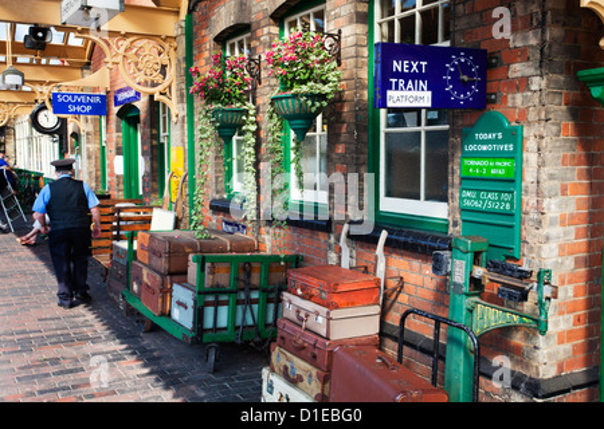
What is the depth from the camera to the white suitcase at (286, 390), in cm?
452.7
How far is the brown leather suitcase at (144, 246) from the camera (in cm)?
712.1
